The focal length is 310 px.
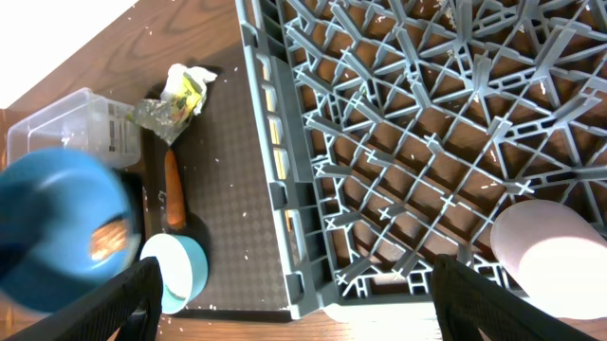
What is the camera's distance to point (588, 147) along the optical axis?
0.894 ft

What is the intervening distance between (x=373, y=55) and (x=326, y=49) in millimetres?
65

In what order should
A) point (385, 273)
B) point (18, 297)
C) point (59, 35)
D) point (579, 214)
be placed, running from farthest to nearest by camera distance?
point (59, 35) → point (18, 297) → point (385, 273) → point (579, 214)

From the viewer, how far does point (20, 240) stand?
40.3cm

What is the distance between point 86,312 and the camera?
64 mm

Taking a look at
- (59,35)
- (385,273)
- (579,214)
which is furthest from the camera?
(59,35)

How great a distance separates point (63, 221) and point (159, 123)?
20.6cm

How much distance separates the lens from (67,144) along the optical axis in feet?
2.353

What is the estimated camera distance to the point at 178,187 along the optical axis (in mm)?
514

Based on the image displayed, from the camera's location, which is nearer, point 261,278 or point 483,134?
point 483,134

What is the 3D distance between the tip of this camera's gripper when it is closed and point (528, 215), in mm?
238

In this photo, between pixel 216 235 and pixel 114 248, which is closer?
pixel 114 248

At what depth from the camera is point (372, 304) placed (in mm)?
339

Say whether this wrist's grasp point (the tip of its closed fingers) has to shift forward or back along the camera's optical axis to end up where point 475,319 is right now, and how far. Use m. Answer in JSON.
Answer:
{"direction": "back", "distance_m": 0.022}

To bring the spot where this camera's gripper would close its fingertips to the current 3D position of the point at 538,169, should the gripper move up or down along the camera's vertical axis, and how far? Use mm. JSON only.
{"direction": "up", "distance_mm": 35}

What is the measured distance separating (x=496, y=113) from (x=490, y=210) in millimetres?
99

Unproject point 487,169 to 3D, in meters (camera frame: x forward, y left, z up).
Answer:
(0.309, -0.190, 0.000)

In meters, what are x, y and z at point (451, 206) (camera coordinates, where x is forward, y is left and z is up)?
(0.327, -0.161, -0.041)

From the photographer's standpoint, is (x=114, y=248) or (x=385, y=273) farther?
(x=114, y=248)

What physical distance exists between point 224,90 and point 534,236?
1.421ft

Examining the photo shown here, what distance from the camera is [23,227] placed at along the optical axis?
406mm

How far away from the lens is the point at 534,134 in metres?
0.286

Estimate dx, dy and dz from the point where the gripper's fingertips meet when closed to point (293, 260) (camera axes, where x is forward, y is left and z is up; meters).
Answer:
(0.240, 0.008, -0.064)

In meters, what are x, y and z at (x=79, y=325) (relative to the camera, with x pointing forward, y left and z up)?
(0.061, 0.045, -0.032)

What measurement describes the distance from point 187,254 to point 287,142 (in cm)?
23.2

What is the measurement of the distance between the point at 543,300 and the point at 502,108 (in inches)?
7.11

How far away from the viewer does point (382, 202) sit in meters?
0.359
